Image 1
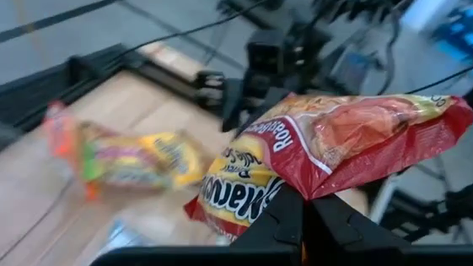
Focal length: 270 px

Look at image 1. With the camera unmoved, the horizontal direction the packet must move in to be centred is left.
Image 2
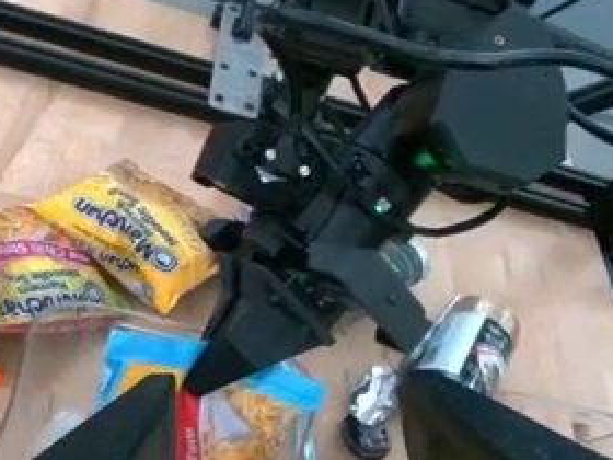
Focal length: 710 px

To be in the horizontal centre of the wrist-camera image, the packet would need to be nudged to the right.
